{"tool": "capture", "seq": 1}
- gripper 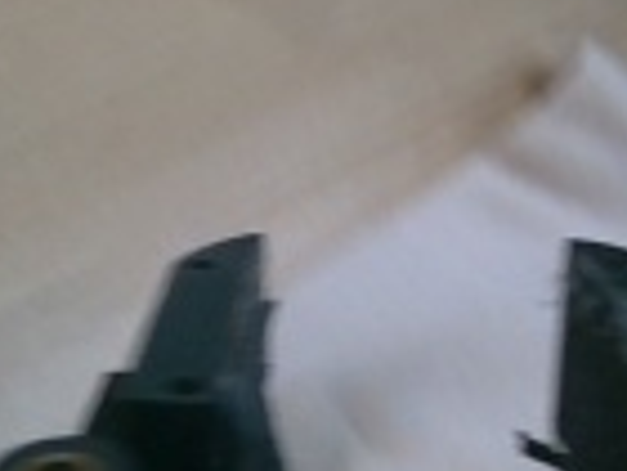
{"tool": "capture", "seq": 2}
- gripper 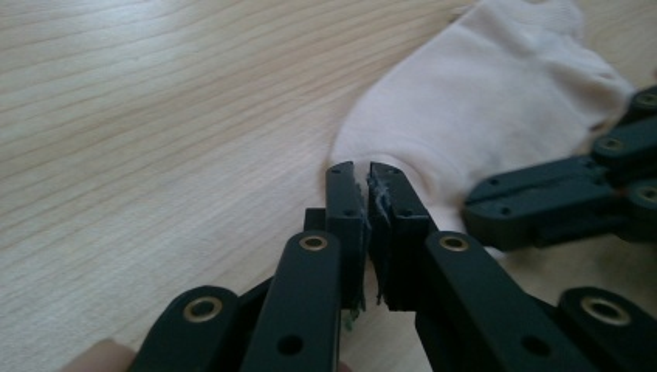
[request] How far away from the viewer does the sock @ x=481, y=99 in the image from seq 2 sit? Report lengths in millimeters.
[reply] 152
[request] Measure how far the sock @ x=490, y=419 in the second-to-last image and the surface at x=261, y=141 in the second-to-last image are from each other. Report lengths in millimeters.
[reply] 62
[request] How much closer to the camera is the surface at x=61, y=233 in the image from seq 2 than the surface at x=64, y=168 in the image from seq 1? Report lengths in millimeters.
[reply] 64
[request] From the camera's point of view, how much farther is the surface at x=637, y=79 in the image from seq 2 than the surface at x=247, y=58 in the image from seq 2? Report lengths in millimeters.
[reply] 82
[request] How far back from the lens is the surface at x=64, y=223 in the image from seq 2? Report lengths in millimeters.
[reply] 92
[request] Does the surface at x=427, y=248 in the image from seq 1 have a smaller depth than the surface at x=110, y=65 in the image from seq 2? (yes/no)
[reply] no
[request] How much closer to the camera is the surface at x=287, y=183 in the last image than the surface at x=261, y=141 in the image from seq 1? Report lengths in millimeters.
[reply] 57
